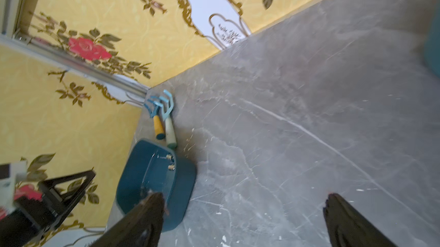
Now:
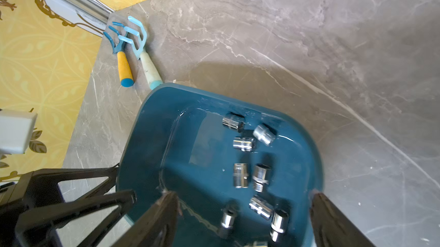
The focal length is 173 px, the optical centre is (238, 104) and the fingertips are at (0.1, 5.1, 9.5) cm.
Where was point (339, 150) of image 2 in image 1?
[297, 154]
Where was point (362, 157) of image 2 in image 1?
[310, 156]
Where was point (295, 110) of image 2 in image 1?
[269, 134]
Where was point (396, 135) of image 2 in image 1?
[327, 137]
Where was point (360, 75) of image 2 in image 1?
[303, 104]
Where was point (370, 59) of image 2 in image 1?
[308, 93]
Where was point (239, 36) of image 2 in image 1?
[233, 92]
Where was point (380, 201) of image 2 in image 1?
[324, 182]
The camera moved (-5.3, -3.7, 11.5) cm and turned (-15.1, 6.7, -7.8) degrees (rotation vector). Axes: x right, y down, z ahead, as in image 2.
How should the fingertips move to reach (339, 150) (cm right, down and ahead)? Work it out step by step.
In image 1: (297, 154)
Lens distortion: small
Without the rotation = (297, 154) rotated by (15.1, -6.7, 7.8) degrees = (269, 112)
Disparity in x = 269 - 339 = -70 px
Pixels from centre = 269 - 238 = 31 px
Depth = (focal length * move right - pixels from centre * move ahead) / disparity = (173 * (-5.3) - 31 * 11.5) / (-70) = (-916.9 - 356.5) / (-70) = -1273.4 / (-70) = 18.2 cm
Right of the camera: about 10.6 cm
Down from the camera: about 4.5 cm
From the fingertips = (right, down, depth) - fingertips = (10.6, 4.5, 18.2) - (0.1, 5.1, 9.5) = (10.5, -0.6, 8.7) cm
If I closed now, would that point be between the fingertips? no
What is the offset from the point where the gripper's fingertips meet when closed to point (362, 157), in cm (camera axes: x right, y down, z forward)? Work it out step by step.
In image 1: (310, 156)
Lens distortion: small
Without the rotation = (310, 156) rotated by (15.1, -6.7, 7.8) degrees = (280, 115)
Disparity in x = 280 - 362 = -82 px
Pixels from centre = 280 - 238 = 42 px
Depth = (focal length * move right - pixels from centre * move ahead) / disparity = (173 * (-5.3) - 42 * 11.5) / (-82) = (-916.9 - 483) / (-82) = -1399.9 / (-82) = 17.1 cm
Right of the camera: about 12.2 cm
Down from the camera: about 4.9 cm
From the fingertips = (right, down, depth) - fingertips = (12.2, 4.9, 17.1) - (0.1, 5.1, 9.5) = (12.1, -0.2, 7.6) cm
If I closed now, would that point be between the fingertips? no
